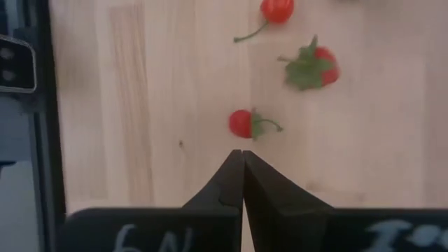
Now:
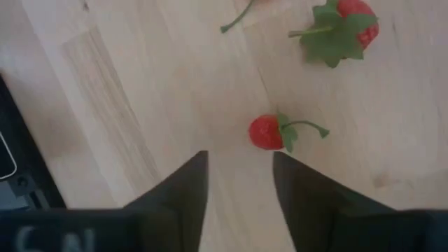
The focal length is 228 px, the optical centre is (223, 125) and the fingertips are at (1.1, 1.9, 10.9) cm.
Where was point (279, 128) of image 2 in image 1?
[251, 122]
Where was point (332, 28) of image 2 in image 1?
[306, 62]
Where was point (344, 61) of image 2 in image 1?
[311, 89]
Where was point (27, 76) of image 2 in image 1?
[72, 20]
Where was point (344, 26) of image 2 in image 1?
[315, 65]
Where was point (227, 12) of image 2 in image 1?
[242, 29]
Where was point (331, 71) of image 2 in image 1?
[300, 93]
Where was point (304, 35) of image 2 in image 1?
[290, 62]
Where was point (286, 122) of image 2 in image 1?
[258, 119]
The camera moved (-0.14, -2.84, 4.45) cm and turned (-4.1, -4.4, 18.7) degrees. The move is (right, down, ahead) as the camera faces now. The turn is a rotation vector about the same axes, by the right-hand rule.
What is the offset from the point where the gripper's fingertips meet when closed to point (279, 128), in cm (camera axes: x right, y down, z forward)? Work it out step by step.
In image 1: (251, 122)
Lens distortion: small
Without the rotation = (251, 122) rotated by (4.1, 4.4, -18.7) degrees = (264, 94)
Parallax in y = 94 − 128 = -34 px
Pixels from centre = 94 − 125 = -31 px
Depth = (focal length × move down − pixels from centre × move ahead) / parallax = (228 × (-2.84) − (-31) × 4.45) / (-34) = (-647.52 − (-137.95)) / (-34) = -509.57 / (-34) = 15.0 cm
Right of the camera = (x − centre x) × depth / focal length = (279 − 223) × 15.0 / 228 = 3.7 cm
Down from the camera = (y − centre y) × depth / focal length = (128 − 125) × 15.0 / 228 = 0.2 cm
Offset = (right, down, depth) − fingertips = (3.7, 0.2, 15.0) − (1.1, 1.9, 10.9) = (2.6, -1.7, 4.1) cm
Is that point where the fingertips would close? no
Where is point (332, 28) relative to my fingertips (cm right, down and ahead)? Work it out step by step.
In image 1: (306, 62)
Lens distortion: small
Without the rotation = (306, 62) rotated by (4.1, 4.4, -18.7) degrees = (300, 14)
Parallax in x = 300 − 332 = -32 px
Pixels from centre = 300 − 223 = 77 px
Depth = (focal length × move right − pixels from centre × move ahead) / parallax = (228 × (-0.14) − 77 × 4.45) / (-32) = (-31.92 − 342.65) / (-32) = -374.57 / (-32) = 11.7 cm
Right of the camera = (x − centre x) × depth / focal length = (332 − 223) × 11.7 / 228 = 5.6 cm
Down from the camera = (y − centre y) × depth / focal length = (28 − 125) × 11.7 / 228 = -5.0 cm
Offset = (right, down, depth) − fingertips = (5.6, -5.0, 11.7) − (1.1, 1.9, 10.9) = (4.5, -6.9, 0.8) cm
Is that point where the fingertips would close? no
